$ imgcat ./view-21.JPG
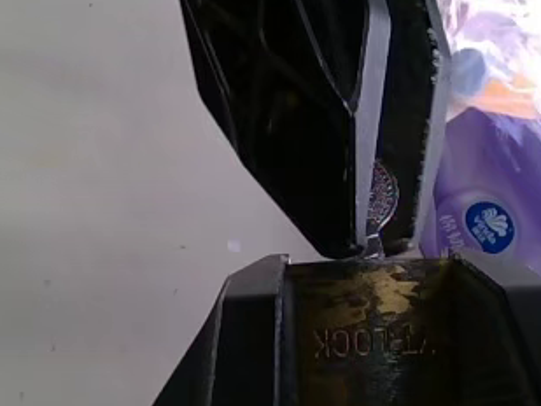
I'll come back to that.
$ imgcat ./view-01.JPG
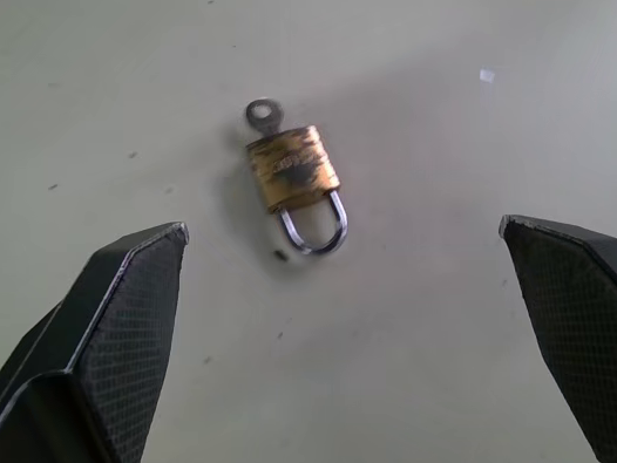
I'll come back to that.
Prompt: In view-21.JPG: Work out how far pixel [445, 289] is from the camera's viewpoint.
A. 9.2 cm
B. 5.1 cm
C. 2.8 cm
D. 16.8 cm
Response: A

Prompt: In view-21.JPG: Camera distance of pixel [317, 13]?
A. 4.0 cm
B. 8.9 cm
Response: B

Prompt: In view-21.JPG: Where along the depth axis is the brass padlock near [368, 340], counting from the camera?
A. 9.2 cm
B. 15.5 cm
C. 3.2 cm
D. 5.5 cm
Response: A

